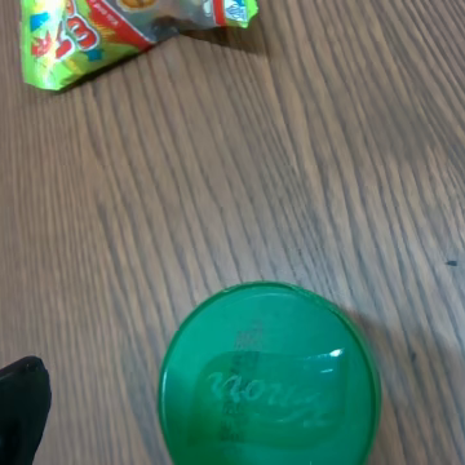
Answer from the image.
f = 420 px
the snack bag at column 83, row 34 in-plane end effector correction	left by 11 centimeters; up by 7 centimeters
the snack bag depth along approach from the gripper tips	20 centimeters
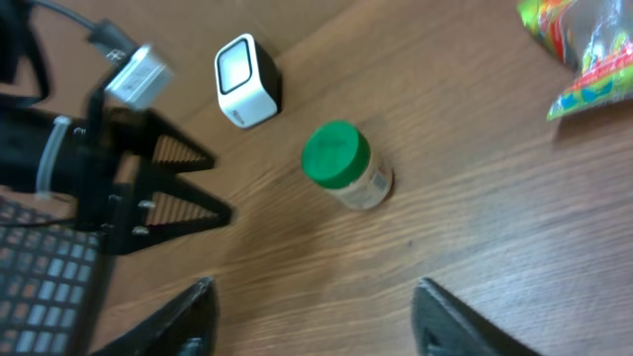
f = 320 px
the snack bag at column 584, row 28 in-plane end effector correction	right by 21 centimeters; up by 7 centimeters
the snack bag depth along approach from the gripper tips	20 centimeters
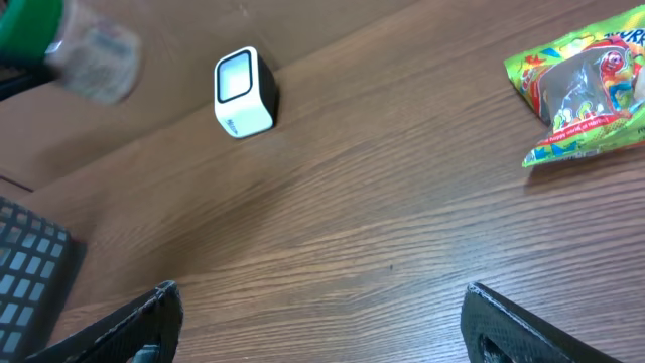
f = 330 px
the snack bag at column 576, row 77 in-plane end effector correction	right by 22 centimeters; up by 4 centimeters
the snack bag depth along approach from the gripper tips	22 centimeters
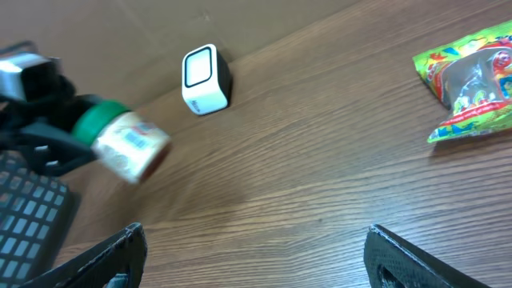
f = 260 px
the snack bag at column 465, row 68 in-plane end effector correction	right by 23 centimeters; up by 3 centimeters
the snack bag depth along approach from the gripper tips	22 centimeters
